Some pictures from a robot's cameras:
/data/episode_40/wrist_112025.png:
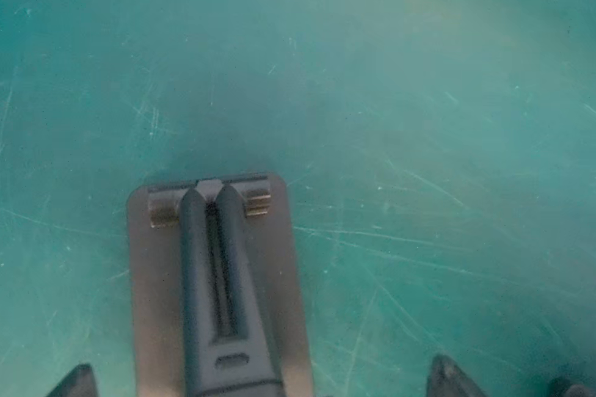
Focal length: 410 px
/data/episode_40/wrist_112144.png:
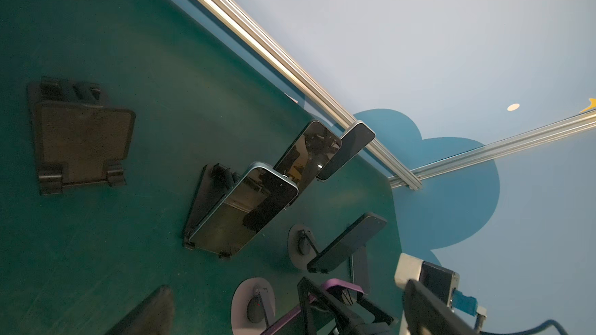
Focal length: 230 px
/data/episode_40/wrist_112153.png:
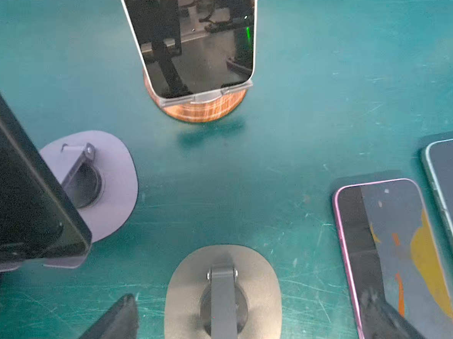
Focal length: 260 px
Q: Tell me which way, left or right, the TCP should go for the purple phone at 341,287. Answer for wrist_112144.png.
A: Right
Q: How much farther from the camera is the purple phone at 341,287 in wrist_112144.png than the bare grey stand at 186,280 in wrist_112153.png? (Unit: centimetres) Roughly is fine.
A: 8 cm
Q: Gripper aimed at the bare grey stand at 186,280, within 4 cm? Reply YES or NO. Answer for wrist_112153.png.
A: NO
